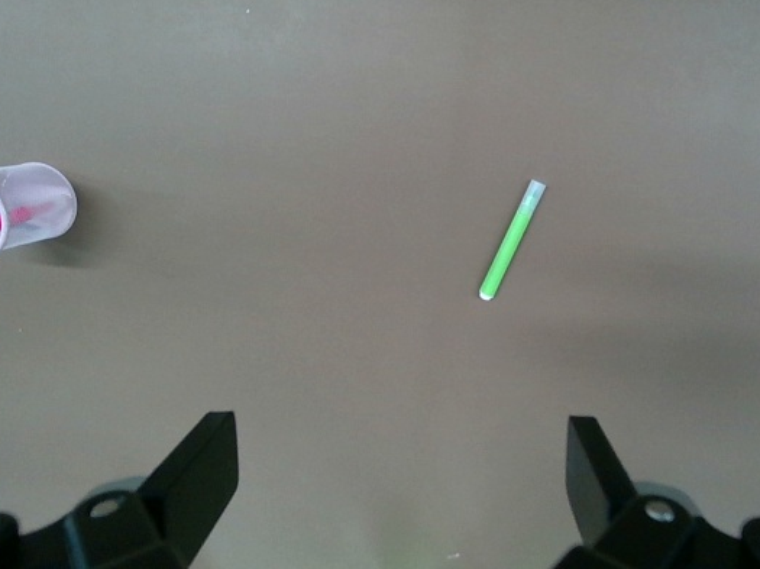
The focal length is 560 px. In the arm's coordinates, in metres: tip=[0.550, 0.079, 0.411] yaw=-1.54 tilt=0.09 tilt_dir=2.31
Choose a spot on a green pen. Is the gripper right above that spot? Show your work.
Green pen: at (536, 188)
Spot straight below the gripper: (458, 211)
Offset right in the picture ≈ 0.078 m
Offset up in the picture ≈ 0.024 m
Picture right, in the arm's axes = (cos(yaw), sin(yaw)) = (cos(-1.54), sin(-1.54)) = (0.031, -1.000)
Picture up, in the arm's axes = (-sin(yaw), cos(yaw)) = (1.000, 0.031)
Move = offset right × picture right + offset up × picture up = 0.078 × (0.031, -1.000) + 0.024 × (1.000, 0.031) = (0.026, -0.077) m
Target = tip + move = (0.550, 0.079) + (0.026, -0.077) = (0.576, 0.002) m
Length of the move = √(0.026² + (-0.077)²) = 0.081 m
Lined up (within 0.02 m)? 0.081 ≥ 0.02, so no
